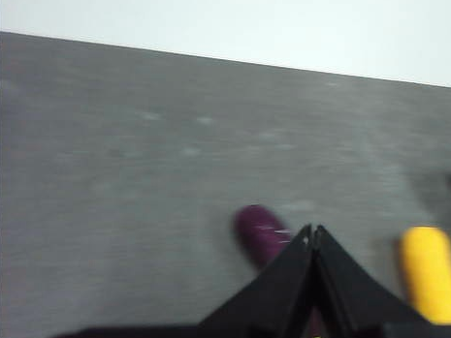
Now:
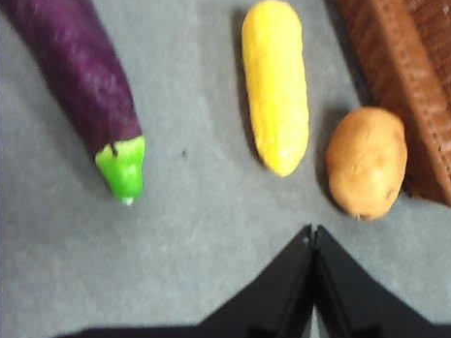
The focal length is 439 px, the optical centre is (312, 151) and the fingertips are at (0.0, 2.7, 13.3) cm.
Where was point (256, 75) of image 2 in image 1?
[412, 281]
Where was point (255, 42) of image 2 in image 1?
[407, 258]
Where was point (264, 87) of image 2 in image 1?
[416, 289]
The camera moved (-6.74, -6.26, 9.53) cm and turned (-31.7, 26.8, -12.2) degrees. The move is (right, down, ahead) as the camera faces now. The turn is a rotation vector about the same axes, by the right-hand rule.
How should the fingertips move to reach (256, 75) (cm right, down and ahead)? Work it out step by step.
Match in image 1: (412, 281)
Lens distortion: small
Without the rotation = (412, 281) rotated by (31.7, -26.8, 12.2) degrees = (196, 24)
Shift in x = 196 - 256 = -60 px
Pixels from centre = 196 - 312 = -116 px
Depth = (focal length * move right - pixels from centre * move ahead) / shift = (439 * (-6.74) - (-116) * 9.53) / (-60) = (-2958.86 - (-1105.48)) / (-60) = -1853.38 / (-60) = 30.9 cm
Right of the camera = (x - centre x) * depth / focal length = (256 - 312) * 30.9 / 439 = -3.9 cm
Down from the camera = (y - centre y) * depth / focal length = (75 - 151) * 30.9 / 439 = -5.3 cm
From the fingertips = (right, down, depth) - fingertips = (-3.9, -5.3, 30.9) - (0.0, 2.7, 13.3) = (-3.9, -8.0, 17.6) cm
Is that point where the fingertips would close? no
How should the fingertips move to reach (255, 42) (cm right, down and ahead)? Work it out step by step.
Match in image 1: (407, 258)
Lens distortion: small
Without the rotation = (407, 258) rotated by (31.7, -26.8, 12.2) degrees = (195, 0)
Shift in x = 195 - 255 = -60 px
Pixels from centre = 195 - 312 = -117 px
Depth = (focal length * move right - pixels from centre * move ahead) / shift = (439 * (-6.74) - (-117) * 9.53) / (-60) = (-2958.86 - (-1115.01)) / (-60) = -1843.85 / (-60) = 30.7 cm
Right of the camera = (x - centre x) * depth / focal length = (255 - 312) * 30.7 / 439 = -4.0 cm
Down from the camera = (y - centre y) * depth / focal length = (42 - 151) * 30.7 / 439 = -7.6 cm
From the fingertips = (right, down, depth) - fingertips = (-4.0, -7.6, 30.7) - (0.0, 2.7, 13.3) = (-4.0, -10.3, 17.4) cm
Is that point where the fingertips would close? no
